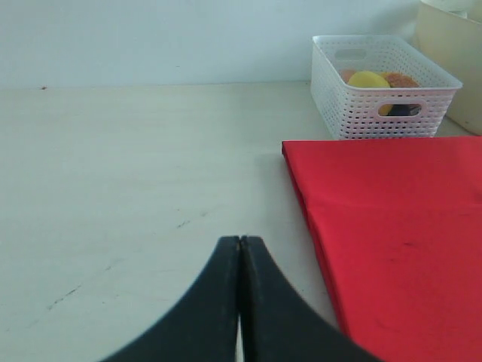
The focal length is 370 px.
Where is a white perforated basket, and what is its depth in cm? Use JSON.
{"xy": [349, 108], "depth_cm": 46.3}
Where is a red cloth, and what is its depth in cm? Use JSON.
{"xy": [392, 207], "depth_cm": 37.8}
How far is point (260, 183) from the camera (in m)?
0.44
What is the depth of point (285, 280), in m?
0.09
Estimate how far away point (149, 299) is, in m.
0.31
